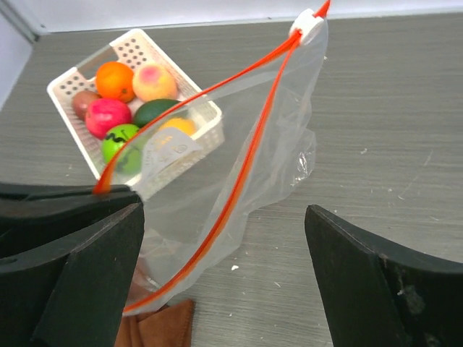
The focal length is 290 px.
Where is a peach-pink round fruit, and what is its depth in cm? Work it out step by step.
Pixel: (106, 113)
Opposite edges: (87, 126), (124, 103)
Size in the image = √((124 − 87)² + (126 − 103)²) = 44 px
True size ≈ 7.5 cm
Depth = focal length × true size / size in the image = 290 × 7.5 / 44 = 49.4 cm
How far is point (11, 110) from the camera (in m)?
0.638
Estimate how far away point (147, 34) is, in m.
0.666
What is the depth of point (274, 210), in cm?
43.7
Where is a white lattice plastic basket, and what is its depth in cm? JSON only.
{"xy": [134, 48], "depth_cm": 56.4}
